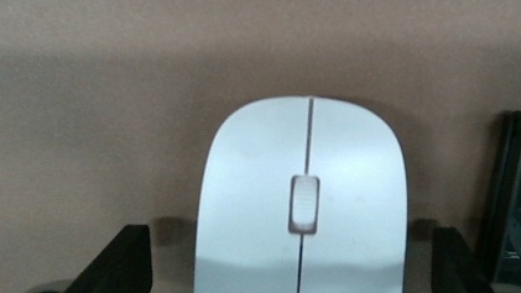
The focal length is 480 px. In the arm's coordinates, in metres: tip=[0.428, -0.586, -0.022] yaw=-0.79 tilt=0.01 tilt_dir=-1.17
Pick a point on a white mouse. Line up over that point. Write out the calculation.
White mouse: pixel (303, 233)
Spot straight below the gripper: (291, 257)
Error right in the picture ≈ 0.006 m
Error up in the picture ≈ 0.026 m
Picture right, in the arm's axes = (cos(yaw), sin(yaw)) = (cos(-0.79), sin(-0.79)) = (0.704, -0.710)
Picture up, in the arm's axes = (-sin(yaw), cos(yaw)) = (0.710, 0.704)
Move = error right * picture right + error up * picture up = 0.006 * (0.704, -0.710) + 0.026 * (0.710, 0.704) = (0.023, 0.014) m
Target = tip + move = (0.428, -0.586) + (0.023, 0.014) = (0.451, -0.572) m
Distance to move = sqrt(0.023^2 + 0.014^2) = 0.027 m
Lined up to begin with (within 0.02 m)? 0.027 >= 0.02, so no
